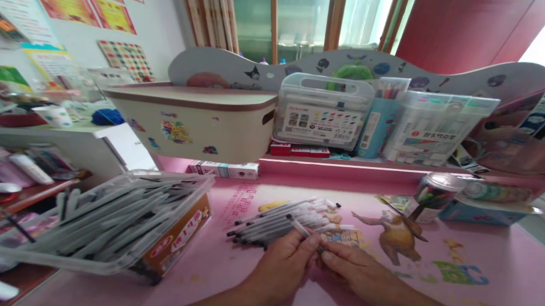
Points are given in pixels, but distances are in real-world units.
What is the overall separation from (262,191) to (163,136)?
10.40 inches

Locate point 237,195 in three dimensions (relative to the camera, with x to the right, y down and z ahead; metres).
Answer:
(-0.082, 0.137, 0.466)

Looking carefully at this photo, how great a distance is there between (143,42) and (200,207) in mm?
1950

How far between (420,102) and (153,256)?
459 millimetres

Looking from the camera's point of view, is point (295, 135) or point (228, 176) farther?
point (228, 176)

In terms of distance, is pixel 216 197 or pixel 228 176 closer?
pixel 216 197

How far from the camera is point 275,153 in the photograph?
0.375 m

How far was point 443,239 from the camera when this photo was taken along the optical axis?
1.008 ft

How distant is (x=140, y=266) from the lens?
0.231m

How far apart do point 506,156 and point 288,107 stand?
40.1 centimetres

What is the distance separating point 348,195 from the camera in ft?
1.452

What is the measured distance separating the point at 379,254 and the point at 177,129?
0.424 meters

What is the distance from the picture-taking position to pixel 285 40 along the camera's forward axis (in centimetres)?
226.0

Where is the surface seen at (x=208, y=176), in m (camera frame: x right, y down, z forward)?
(-0.111, 0.056, 0.350)

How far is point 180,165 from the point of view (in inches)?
20.55

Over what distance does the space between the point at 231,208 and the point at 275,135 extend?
0.231m

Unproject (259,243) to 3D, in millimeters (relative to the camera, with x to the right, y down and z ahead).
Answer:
(-21, 208, 319)

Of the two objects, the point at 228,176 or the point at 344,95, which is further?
the point at 228,176

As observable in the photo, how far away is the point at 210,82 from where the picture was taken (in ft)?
1.429

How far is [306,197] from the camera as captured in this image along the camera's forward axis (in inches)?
17.48

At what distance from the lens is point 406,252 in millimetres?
289
